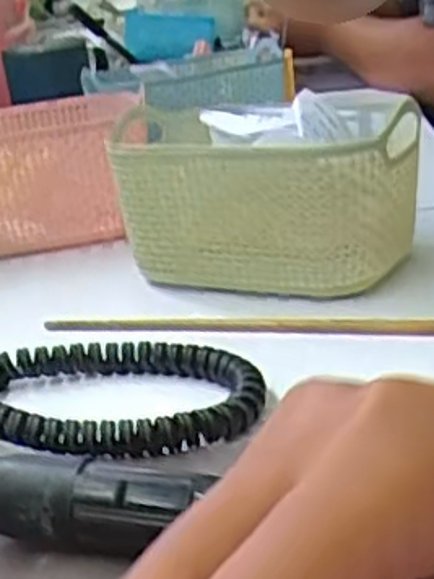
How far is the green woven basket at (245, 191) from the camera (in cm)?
53.7
